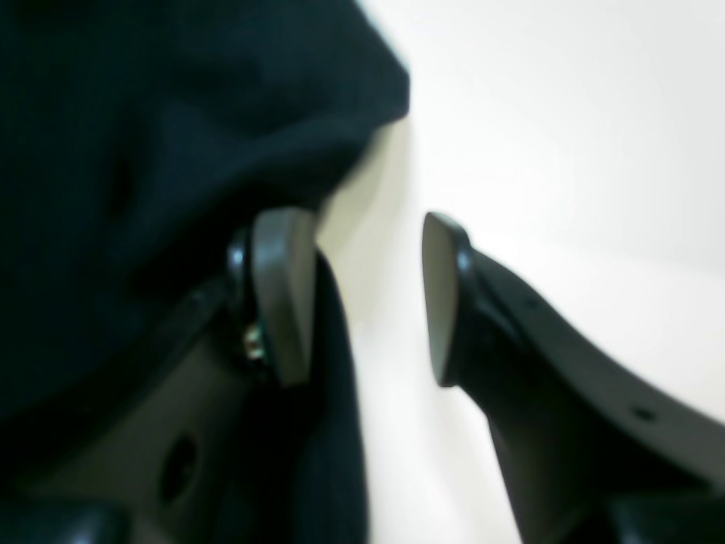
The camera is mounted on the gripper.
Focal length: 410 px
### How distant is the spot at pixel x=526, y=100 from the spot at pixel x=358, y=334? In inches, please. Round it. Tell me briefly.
~5 inches

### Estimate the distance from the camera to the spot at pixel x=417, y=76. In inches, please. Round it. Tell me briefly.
Depth: 6 inches.

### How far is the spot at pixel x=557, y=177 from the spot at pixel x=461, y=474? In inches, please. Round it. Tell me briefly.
About 5 inches, straight-line.

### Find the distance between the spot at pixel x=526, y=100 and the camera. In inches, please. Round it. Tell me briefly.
I'd say 7 inches.

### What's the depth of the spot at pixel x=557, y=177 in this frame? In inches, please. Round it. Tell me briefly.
The camera is 7 inches from the spot at pixel x=557, y=177.

